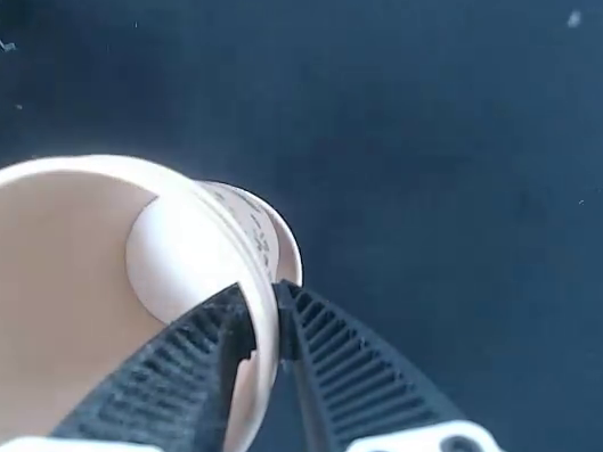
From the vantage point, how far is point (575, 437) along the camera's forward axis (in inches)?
12.54

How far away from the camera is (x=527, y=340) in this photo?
317 mm

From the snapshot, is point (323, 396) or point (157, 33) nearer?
point (323, 396)

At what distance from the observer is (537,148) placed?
0.325 metres

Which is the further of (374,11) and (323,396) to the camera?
(374,11)

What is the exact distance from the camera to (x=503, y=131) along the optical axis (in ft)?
1.059

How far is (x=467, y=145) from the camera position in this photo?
31.9 centimetres

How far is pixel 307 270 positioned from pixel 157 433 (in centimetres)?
21.9

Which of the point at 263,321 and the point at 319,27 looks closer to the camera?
the point at 263,321

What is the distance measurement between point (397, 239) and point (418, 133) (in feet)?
0.222

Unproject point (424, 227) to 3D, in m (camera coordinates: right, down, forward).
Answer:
(0.075, 0.001, 0.312)

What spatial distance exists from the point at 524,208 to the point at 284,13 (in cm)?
19.3

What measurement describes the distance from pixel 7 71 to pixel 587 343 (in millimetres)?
379

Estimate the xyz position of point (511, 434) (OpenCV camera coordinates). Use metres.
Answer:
(0.127, 0.126, 0.312)

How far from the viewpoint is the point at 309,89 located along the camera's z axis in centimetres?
30.7

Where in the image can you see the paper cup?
[49,266]

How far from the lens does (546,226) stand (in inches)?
12.72

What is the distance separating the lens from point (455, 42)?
32.2 centimetres
